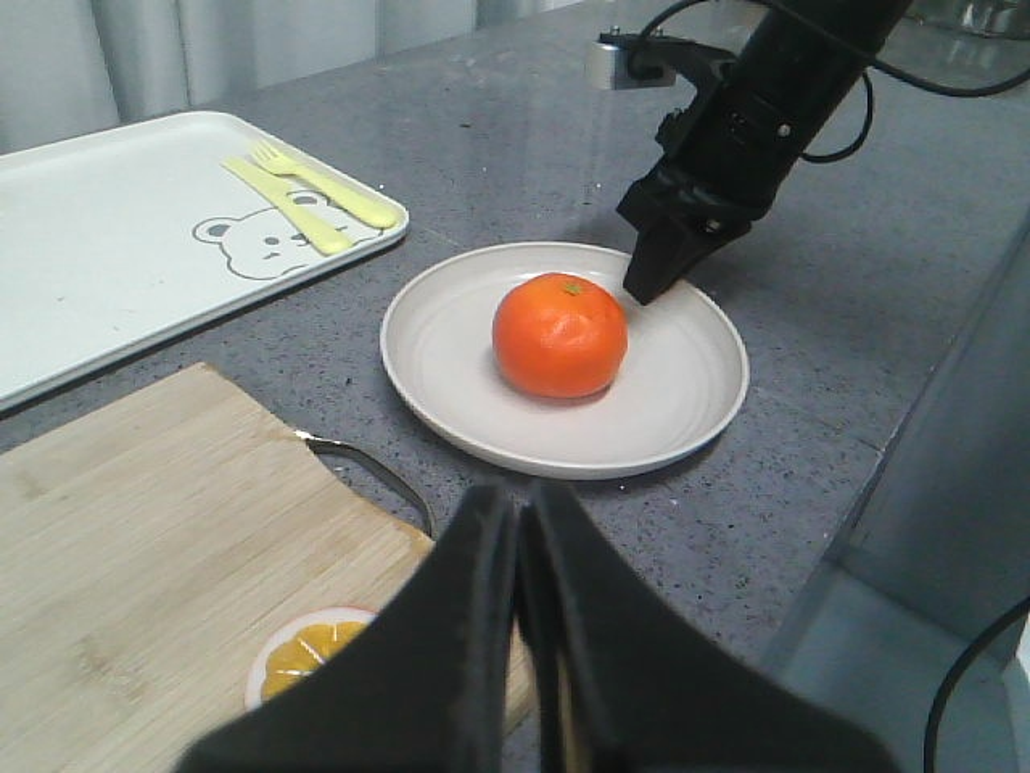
In the frame, the tray @ column 134, row 240 relative to the plate @ column 678, row 390 is on the left.
The vertical direction in the picture that takes the plate @ column 678, row 390 to the tray @ column 134, row 240 is up.
Left/right direction to push the orange @ column 559, row 326 to the tray @ column 134, row 240: left.
